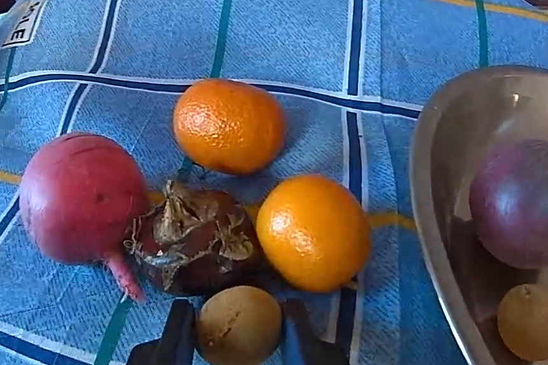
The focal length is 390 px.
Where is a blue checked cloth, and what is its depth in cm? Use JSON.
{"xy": [293, 27], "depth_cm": 20.7}
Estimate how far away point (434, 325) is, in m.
0.118
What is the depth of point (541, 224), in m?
0.105
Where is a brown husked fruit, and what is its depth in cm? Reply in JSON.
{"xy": [194, 243], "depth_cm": 12.5}
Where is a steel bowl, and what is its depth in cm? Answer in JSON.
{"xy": [439, 167], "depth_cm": 13.7}
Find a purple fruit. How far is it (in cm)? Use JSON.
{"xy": [528, 205], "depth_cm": 10.7}
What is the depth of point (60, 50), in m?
0.232
